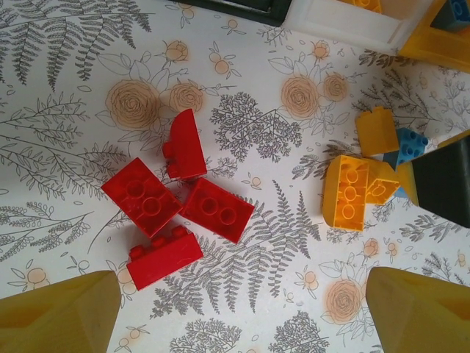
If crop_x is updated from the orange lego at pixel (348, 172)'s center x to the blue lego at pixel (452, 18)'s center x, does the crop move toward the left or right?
right
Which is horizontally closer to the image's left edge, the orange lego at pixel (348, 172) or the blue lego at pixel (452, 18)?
the orange lego
